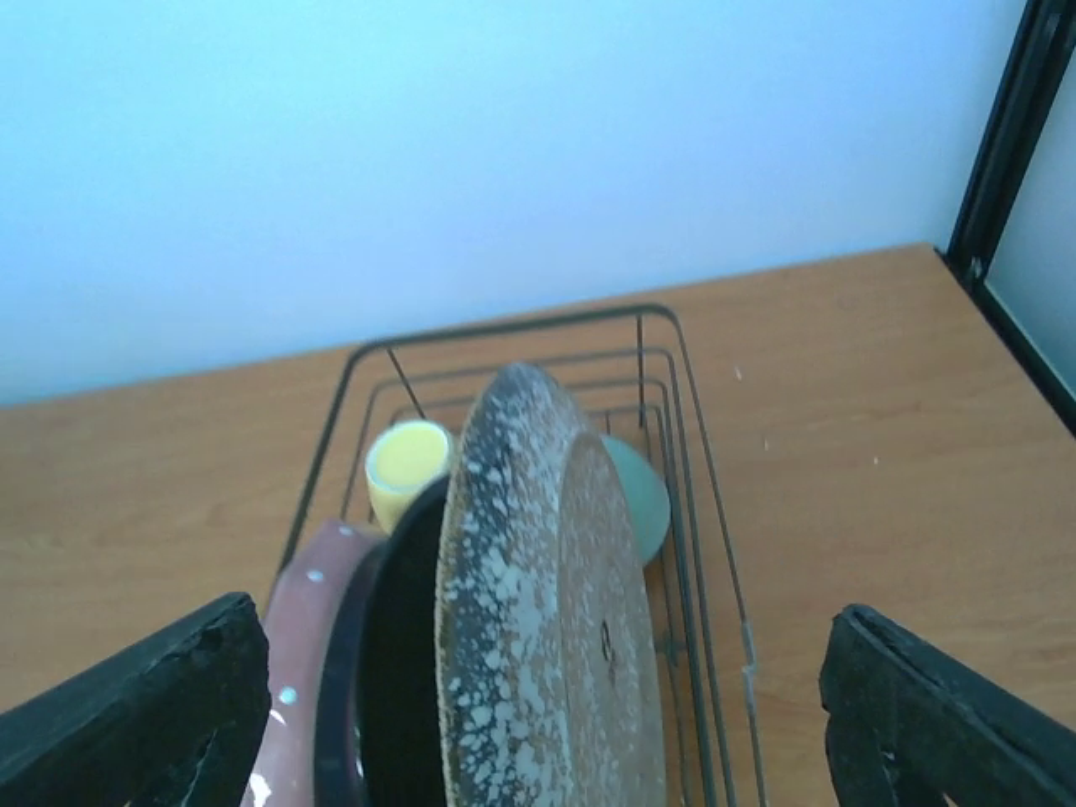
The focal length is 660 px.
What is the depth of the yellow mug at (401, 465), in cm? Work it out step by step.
Real span ~ 6.3 cm
Edge pixels: (370, 499), (439, 425)
Apparent span = sqrt((439 - 370)**2 + (499 - 425)**2) = 101 px
Distance from the camera = focal length * real span / apparent span = 660 * 6.3 / 101 = 41.2 cm
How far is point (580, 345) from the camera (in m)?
0.630
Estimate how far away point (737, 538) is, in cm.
46.5
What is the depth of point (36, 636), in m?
0.530
